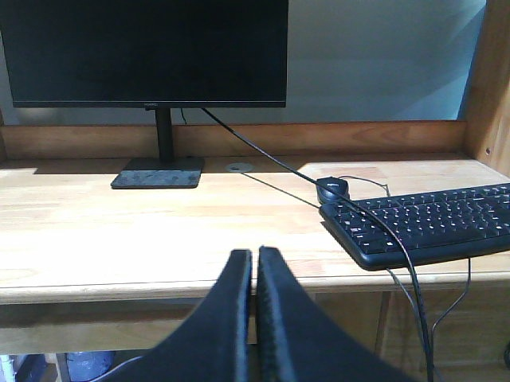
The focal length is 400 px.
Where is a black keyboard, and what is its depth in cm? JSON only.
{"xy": [430, 224], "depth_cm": 59.7}
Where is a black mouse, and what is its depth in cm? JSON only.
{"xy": [334, 189], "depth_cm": 71.7}
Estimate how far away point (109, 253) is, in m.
0.571
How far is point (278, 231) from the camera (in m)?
0.633
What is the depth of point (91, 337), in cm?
54.0
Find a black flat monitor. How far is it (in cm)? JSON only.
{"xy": [144, 52], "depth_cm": 75.4}
